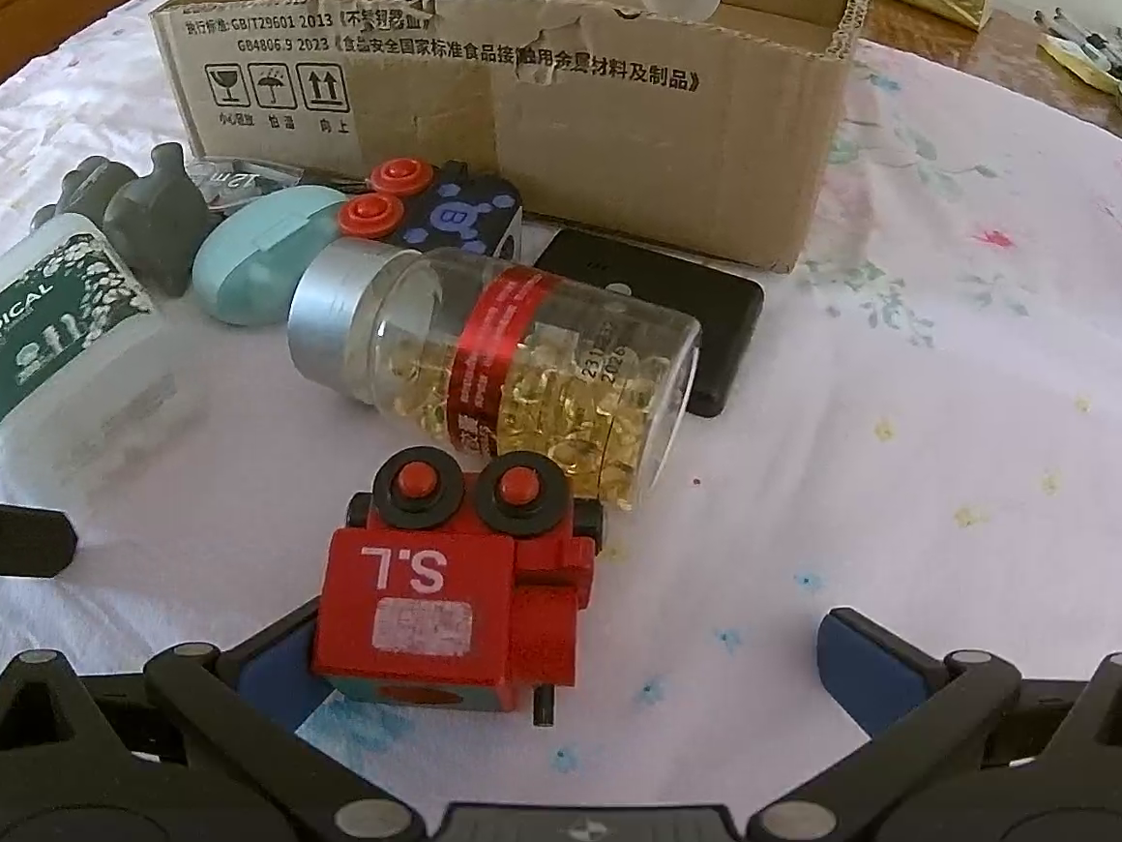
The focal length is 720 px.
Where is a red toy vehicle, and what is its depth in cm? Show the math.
Location: (457, 581)
Edges: (441, 705), (473, 474)
Size in pixels = √((473 - 441)² + (705 - 474)²) = 233 px
Physical size ≈ 4.3 cm
Distance = focal length · physical size / size in pixels = 720 · 4.3 / 233 = 13.3 cm
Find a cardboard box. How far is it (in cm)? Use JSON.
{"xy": [646, 126], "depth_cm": 18.7}
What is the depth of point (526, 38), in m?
0.18
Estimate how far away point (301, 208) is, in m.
0.20
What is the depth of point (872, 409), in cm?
18.9
